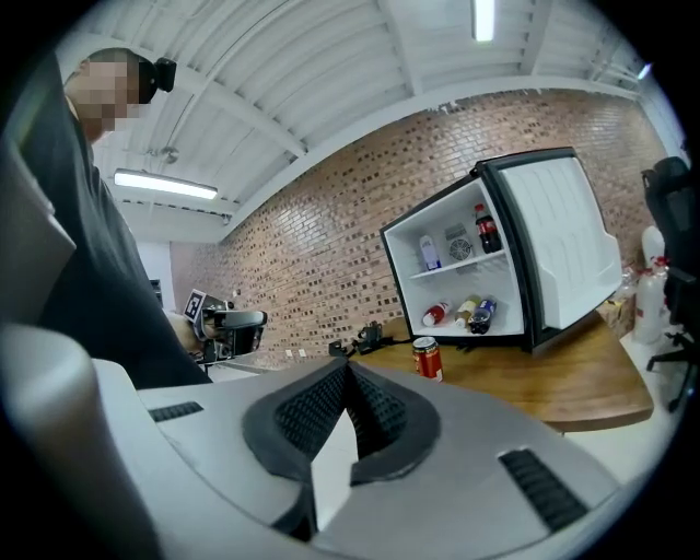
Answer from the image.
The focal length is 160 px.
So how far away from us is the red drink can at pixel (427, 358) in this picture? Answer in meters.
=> 0.358 meters
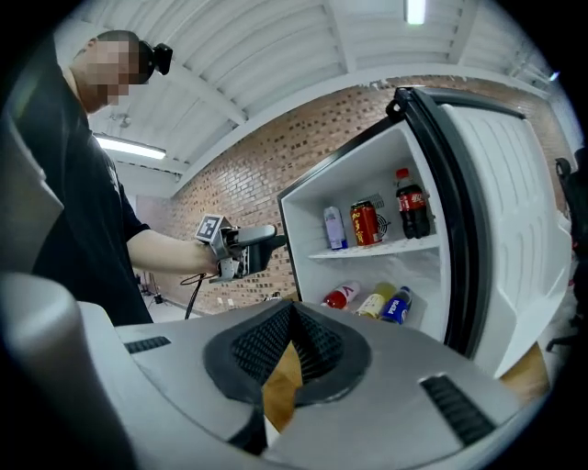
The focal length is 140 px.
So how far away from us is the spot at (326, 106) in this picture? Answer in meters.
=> 1.163 meters
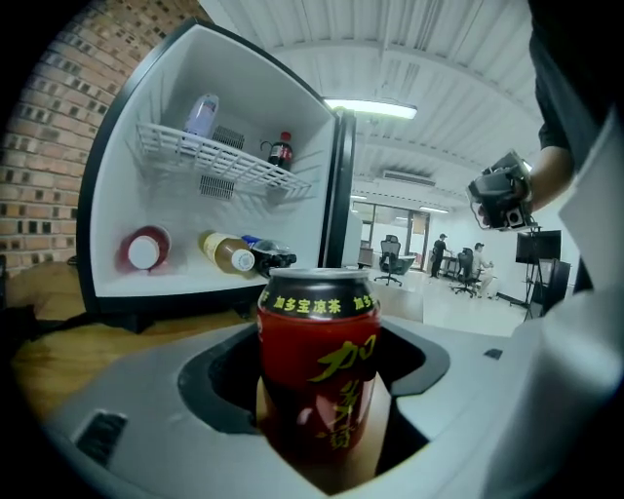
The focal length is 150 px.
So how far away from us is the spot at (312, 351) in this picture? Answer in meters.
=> 0.065 meters
